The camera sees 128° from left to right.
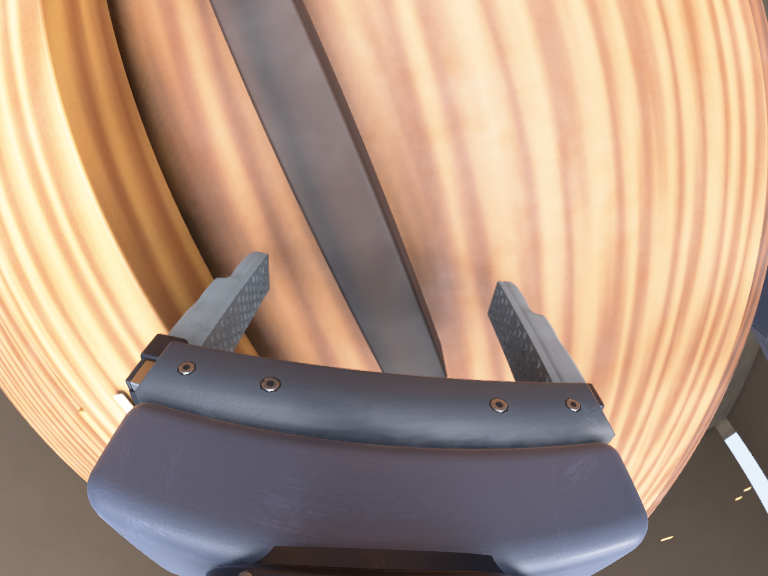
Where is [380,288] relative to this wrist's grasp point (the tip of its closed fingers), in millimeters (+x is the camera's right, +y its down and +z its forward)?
(-1, 2, -20)

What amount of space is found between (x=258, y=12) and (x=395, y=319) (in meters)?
0.138

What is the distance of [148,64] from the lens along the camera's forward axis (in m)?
0.127

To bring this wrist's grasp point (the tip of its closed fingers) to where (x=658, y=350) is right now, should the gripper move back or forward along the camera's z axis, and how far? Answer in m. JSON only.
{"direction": "forward", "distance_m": 0.052}

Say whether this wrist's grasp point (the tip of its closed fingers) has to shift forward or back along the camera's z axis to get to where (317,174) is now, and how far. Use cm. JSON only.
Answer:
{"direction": "back", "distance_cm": 4.3}

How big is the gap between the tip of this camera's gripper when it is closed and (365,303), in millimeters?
20

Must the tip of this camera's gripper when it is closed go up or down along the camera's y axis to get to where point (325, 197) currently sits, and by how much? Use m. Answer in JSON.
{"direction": "up", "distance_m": 0.032}

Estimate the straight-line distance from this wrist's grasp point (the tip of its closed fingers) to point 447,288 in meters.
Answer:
0.045

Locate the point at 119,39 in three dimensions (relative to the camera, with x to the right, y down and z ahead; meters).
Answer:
(-0.150, -0.141, 0.116)

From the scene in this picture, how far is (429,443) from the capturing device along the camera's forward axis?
61mm

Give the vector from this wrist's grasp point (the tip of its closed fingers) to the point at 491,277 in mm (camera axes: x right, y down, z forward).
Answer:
(61, -4, 23)

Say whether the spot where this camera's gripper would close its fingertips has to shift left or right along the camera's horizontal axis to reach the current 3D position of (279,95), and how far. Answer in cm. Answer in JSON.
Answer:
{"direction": "left", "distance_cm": 3.7}

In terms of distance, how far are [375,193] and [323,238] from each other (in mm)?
27

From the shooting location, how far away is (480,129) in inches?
5.86

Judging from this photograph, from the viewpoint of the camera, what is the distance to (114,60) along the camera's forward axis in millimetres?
102

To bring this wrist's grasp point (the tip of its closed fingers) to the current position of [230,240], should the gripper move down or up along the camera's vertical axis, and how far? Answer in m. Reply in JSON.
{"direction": "up", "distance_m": 0.025}

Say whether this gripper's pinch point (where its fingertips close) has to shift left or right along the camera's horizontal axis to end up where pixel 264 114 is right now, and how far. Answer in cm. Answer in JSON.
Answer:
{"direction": "left", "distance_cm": 4.3}

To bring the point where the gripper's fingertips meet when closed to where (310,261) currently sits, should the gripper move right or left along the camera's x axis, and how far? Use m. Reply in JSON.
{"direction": "left", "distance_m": 0.039}

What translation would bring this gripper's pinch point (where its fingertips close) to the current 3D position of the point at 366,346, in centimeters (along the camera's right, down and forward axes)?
(-1.0, 3.8, 4.7)

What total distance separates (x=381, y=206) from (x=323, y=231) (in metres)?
0.025
